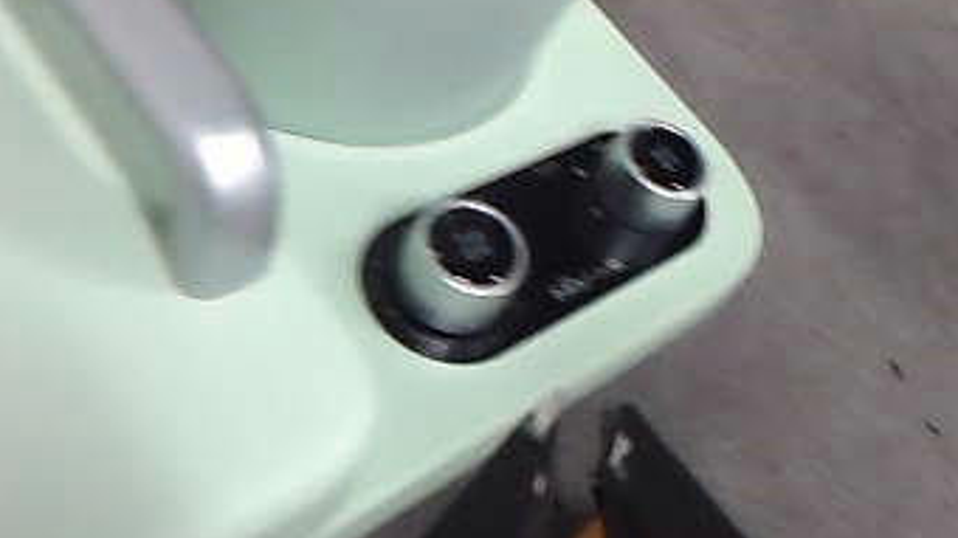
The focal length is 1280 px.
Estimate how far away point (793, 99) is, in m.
0.59
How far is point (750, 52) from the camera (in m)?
0.60
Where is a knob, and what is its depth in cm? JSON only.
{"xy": [463, 254], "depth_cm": 35.1}
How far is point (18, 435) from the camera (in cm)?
25.2
